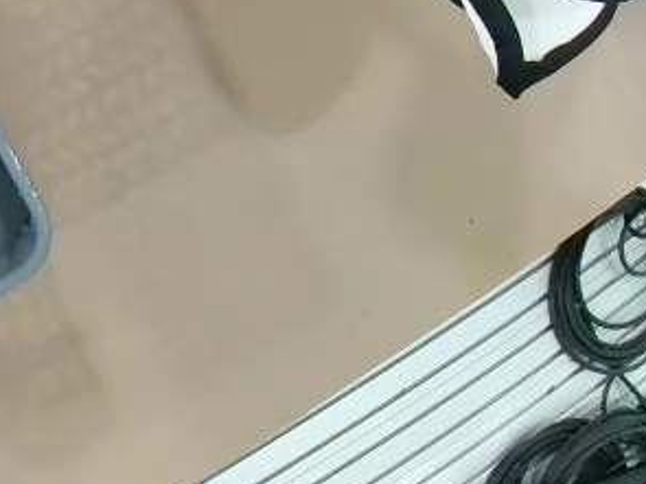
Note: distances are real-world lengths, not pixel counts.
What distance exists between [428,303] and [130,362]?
0.20m

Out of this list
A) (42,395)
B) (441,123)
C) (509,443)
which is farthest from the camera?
(509,443)

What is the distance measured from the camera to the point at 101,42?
1.491ft

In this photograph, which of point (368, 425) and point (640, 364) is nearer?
point (368, 425)

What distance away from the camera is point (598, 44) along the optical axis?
1.879ft

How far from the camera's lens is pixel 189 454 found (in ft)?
1.63

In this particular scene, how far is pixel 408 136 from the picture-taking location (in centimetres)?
52.5

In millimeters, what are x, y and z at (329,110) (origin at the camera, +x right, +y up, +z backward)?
(5, 85, -505)

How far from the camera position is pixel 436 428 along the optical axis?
2.353 feet

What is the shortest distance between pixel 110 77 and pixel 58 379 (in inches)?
7.41

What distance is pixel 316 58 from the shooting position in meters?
0.50

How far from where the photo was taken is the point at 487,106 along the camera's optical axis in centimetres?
54.4

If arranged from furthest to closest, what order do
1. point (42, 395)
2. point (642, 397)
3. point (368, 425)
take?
point (642, 397), point (368, 425), point (42, 395)

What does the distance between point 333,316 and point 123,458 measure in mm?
165

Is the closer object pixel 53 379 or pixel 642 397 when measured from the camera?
pixel 53 379

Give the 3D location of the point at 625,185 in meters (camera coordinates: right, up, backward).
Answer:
(0.238, 0.046, -0.592)

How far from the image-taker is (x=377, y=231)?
524mm

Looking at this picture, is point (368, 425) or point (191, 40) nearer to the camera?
point (191, 40)

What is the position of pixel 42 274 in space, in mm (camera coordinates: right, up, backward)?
(-168, -19, -455)

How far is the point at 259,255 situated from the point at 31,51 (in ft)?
0.62

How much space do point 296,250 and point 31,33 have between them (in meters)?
0.21

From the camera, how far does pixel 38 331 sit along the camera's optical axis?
456 millimetres

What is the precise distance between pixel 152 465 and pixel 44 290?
133 millimetres
